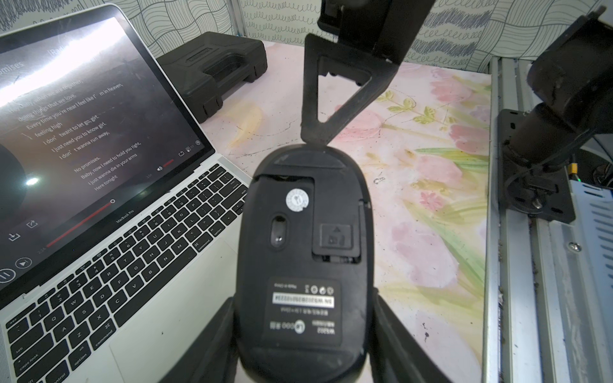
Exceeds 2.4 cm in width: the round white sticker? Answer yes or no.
no
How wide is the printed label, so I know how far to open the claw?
2.7 cm
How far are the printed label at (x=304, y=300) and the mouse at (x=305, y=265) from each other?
1.1 cm
